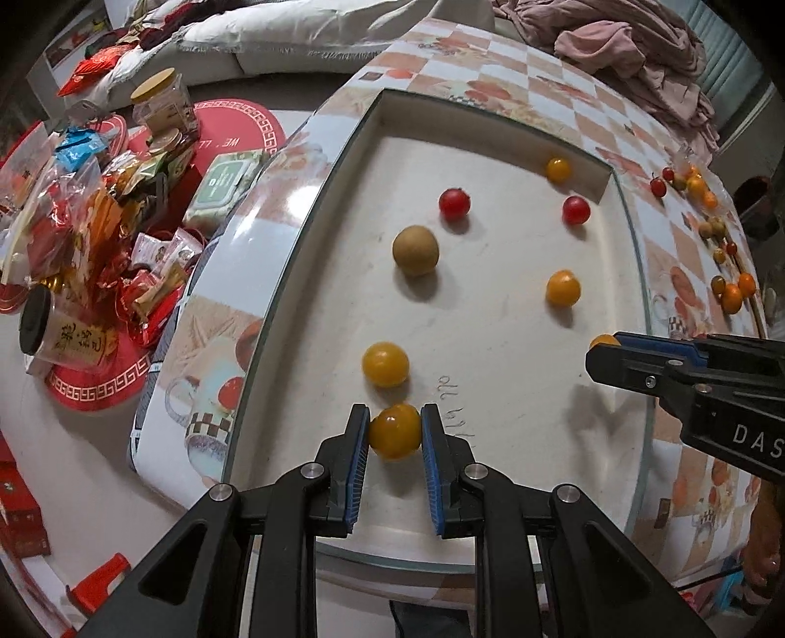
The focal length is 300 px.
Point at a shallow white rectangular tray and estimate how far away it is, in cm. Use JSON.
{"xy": [314, 231], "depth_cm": 14.8}
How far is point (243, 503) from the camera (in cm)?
6.8
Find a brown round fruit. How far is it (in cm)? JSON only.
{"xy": [415, 251], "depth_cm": 14.6}
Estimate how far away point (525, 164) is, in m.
0.211
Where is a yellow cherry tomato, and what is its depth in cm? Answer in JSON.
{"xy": [385, 364], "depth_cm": 13.2}
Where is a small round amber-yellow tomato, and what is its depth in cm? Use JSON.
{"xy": [395, 431], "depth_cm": 11.1}
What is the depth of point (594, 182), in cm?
20.4
